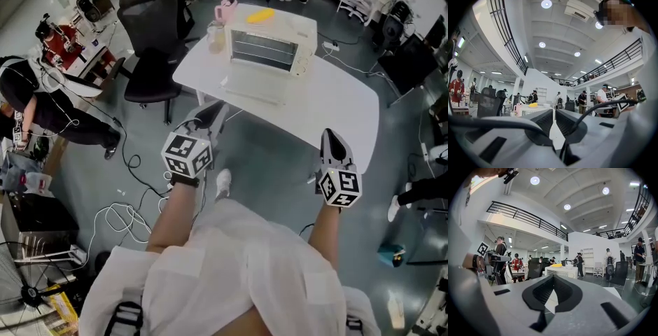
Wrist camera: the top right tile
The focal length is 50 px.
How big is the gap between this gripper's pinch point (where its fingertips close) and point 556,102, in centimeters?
348.1

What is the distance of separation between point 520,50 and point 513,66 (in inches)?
59.28

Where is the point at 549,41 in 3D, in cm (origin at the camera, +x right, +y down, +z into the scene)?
(-29.8, -374.9, 349.4)

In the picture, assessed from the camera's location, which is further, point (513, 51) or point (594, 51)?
point (594, 51)

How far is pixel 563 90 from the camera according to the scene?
4.46 meters

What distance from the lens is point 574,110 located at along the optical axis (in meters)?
2.01

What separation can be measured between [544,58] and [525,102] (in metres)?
4.86

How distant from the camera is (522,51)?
10.084ft

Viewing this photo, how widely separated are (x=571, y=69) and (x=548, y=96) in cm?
454.5

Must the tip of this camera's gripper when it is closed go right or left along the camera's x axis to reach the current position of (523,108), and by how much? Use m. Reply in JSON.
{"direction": "left", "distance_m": 0.333}

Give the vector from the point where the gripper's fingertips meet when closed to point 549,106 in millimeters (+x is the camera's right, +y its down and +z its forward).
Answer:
(-59, 254, 530)

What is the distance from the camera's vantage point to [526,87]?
3.77m

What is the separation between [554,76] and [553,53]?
9.224 feet

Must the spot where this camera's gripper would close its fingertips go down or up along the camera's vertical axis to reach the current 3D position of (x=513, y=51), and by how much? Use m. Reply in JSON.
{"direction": "up", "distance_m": 1.836}

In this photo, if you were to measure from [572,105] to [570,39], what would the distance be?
16.099ft

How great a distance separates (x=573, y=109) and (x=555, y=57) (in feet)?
17.16

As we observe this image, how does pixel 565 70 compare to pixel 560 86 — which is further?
pixel 565 70

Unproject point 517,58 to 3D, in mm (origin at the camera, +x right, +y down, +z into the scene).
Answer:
(-2359, -1681, 2607)

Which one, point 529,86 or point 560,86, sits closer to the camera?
point 529,86

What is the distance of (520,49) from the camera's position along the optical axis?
273.1cm

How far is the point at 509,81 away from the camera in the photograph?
389.0cm

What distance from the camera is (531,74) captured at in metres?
4.20

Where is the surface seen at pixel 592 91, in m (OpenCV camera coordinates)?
(4.119, 0.777, 4.408)

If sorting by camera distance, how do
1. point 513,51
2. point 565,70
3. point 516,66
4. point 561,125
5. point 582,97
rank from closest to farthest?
point 561,125, point 513,51, point 516,66, point 582,97, point 565,70

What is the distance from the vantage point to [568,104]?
2251mm

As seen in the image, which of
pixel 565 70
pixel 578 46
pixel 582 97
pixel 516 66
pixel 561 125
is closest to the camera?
pixel 561 125

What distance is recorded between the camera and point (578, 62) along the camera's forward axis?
4.95 m
